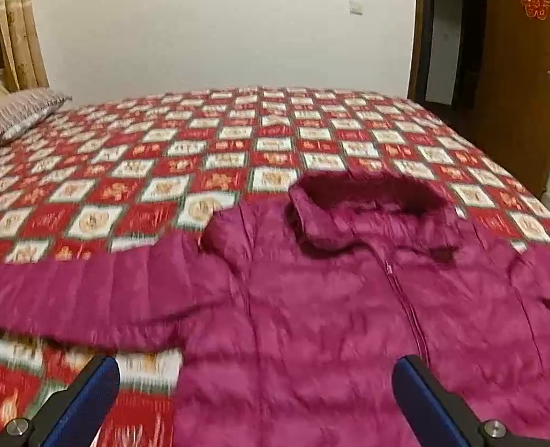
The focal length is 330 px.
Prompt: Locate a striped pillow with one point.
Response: (5, 118)

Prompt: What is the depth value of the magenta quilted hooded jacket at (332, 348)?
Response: It's about 264mm away.

